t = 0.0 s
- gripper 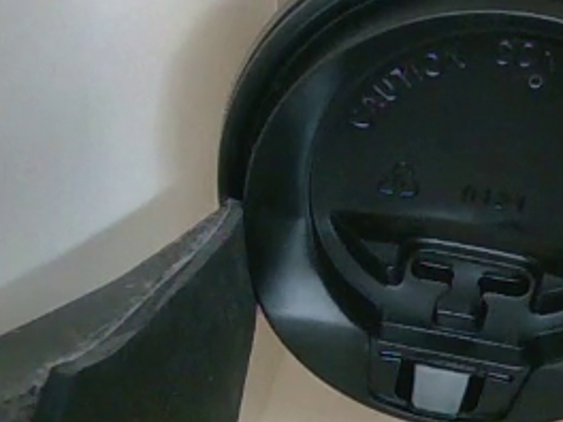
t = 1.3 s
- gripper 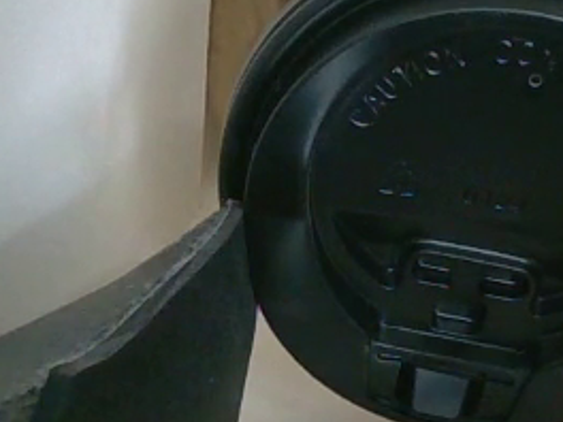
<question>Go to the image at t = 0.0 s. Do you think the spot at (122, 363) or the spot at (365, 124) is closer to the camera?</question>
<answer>The spot at (122, 363).</answer>
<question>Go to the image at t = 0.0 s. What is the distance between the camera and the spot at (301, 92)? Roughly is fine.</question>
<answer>Approximately 137 mm.</answer>
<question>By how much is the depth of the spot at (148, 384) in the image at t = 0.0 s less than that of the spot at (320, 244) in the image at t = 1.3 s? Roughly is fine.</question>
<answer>41 mm.</answer>
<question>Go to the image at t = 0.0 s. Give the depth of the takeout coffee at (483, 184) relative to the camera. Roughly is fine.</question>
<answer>Approximately 137 mm.</answer>
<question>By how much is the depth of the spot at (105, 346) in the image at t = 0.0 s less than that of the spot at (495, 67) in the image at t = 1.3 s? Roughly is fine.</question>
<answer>31 mm.</answer>
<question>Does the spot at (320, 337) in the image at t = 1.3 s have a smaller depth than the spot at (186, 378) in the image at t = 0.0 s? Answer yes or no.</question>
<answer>No.</answer>
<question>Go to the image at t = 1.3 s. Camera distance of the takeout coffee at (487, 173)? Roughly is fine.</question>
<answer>Approximately 137 mm.</answer>
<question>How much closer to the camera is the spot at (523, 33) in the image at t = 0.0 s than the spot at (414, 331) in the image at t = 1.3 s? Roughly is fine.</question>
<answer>26 mm.</answer>
